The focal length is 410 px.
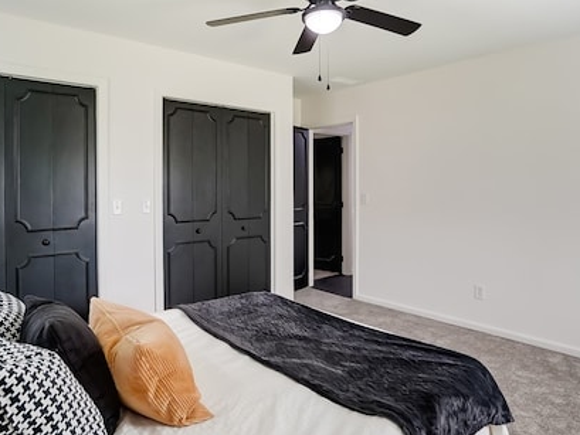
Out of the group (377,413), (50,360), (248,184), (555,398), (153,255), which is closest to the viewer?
(50,360)

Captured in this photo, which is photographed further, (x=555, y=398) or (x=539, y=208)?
(x=539, y=208)

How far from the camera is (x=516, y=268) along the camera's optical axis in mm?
3561

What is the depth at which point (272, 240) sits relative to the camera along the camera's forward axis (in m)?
4.25

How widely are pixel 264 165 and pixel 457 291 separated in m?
2.23

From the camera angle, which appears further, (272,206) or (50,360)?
(272,206)

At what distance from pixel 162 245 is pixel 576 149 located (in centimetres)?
338

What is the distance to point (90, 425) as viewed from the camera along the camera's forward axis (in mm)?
984

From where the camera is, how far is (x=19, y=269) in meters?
2.79

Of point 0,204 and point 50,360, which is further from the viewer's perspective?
point 0,204

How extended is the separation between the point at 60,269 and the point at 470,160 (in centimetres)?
357

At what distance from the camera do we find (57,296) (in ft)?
9.71

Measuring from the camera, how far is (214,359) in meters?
1.67

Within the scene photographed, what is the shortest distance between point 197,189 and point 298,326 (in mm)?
2040

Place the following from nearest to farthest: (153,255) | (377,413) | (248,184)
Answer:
(377,413)
(153,255)
(248,184)

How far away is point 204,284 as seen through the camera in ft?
12.4

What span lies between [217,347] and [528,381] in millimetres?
2194

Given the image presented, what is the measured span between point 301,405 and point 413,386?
416 mm

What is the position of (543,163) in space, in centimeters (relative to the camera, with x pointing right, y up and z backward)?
(205, 44, -335)

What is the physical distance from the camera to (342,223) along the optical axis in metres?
6.11

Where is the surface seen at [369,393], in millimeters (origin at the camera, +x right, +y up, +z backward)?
(265, -588, -1415)

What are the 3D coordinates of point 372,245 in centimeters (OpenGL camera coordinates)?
(92, -31, -464)

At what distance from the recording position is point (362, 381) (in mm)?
1495
